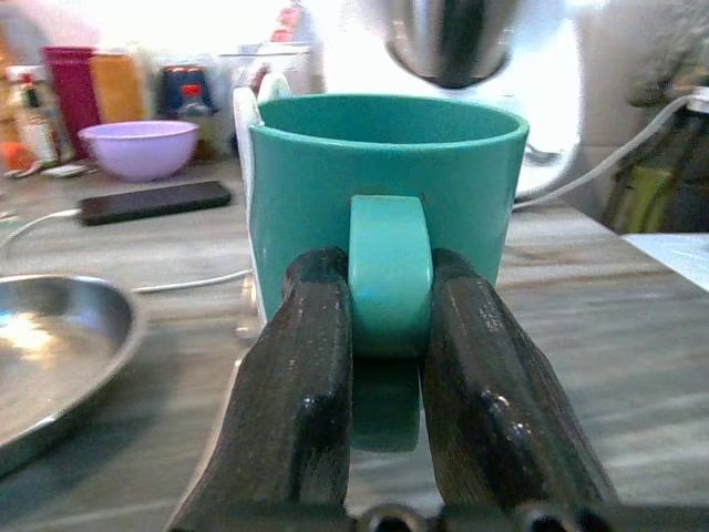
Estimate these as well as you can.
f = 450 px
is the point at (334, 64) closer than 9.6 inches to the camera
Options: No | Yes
No
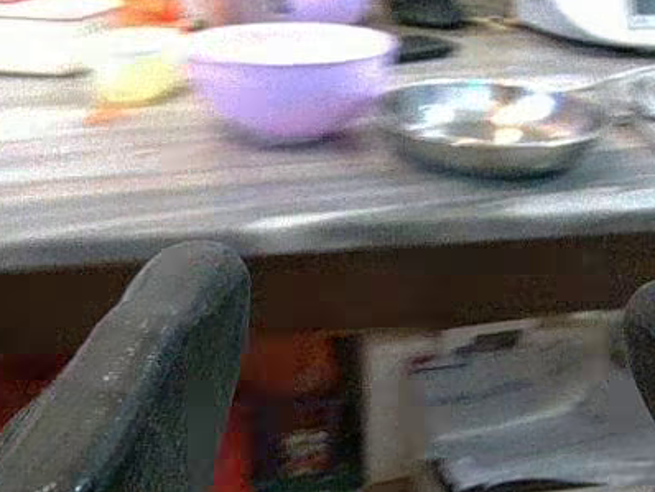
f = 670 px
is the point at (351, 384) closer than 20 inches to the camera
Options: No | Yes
No
